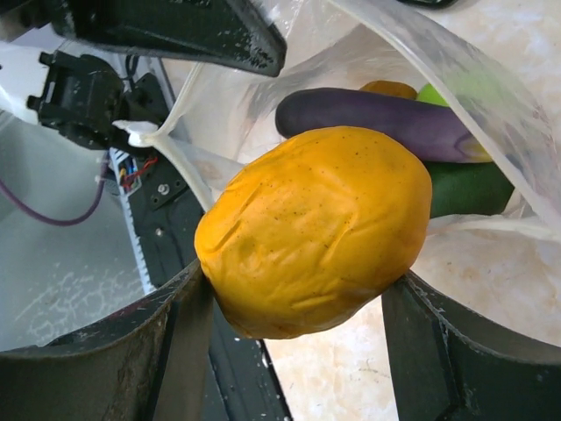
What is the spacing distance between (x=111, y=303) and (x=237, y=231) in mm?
456

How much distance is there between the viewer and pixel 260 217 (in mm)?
110

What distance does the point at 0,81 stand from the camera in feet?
1.219

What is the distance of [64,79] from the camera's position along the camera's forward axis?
0.397 m

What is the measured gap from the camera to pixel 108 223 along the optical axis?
540 mm

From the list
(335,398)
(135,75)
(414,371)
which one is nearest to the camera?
(414,371)

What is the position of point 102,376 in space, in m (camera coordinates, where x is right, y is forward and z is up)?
(-0.027, 0.060, -0.026)

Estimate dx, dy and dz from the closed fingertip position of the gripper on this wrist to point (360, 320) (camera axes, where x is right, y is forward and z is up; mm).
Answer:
(65, 195, -80)

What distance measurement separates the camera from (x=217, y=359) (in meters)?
0.410

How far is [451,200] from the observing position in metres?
0.227

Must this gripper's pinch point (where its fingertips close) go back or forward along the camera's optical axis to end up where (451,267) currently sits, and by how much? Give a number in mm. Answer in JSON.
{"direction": "forward", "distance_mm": 163}

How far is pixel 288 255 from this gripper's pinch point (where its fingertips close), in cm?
4.4

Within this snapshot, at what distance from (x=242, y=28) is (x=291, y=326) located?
110 mm

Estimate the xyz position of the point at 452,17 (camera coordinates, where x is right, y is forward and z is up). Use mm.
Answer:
(166, 351, 186)

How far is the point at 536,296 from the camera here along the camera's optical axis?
276 mm

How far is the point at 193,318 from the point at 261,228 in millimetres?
31

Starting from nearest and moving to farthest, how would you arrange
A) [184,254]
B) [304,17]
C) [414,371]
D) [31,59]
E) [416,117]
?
[414,371] < [304,17] < [416,117] < [31,59] < [184,254]

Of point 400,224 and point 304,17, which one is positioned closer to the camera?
point 400,224

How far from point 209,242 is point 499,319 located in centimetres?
27.0

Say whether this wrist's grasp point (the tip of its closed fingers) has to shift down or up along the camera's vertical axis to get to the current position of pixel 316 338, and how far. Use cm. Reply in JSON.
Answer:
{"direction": "down", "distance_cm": 10.1}

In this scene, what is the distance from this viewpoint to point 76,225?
0.574 meters

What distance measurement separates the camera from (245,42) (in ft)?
0.491

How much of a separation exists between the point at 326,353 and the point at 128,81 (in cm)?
46.2

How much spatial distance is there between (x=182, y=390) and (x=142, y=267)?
0.420m

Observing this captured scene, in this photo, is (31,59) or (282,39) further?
(31,59)

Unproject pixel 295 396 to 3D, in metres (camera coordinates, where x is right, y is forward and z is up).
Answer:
(0.015, 0.362, -0.179)

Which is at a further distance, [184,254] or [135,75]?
[135,75]
